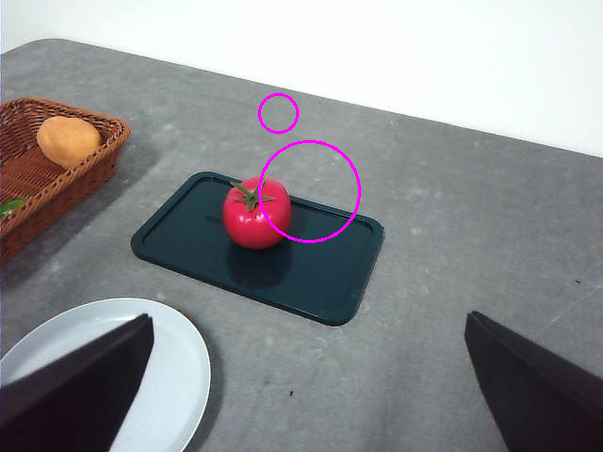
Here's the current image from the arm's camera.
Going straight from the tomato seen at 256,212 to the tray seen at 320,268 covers 10 centimeters.
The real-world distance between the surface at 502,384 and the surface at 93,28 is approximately 100 centimeters.
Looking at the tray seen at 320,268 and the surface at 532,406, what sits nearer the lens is the surface at 532,406.
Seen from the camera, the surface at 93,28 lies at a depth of 86 centimeters.
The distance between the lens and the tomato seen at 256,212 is 45 centimeters.
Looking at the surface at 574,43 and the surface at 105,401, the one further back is the surface at 574,43.
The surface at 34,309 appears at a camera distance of 43 centimeters.
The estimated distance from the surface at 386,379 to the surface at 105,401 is 33 centimeters.
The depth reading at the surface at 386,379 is 39 centimeters.
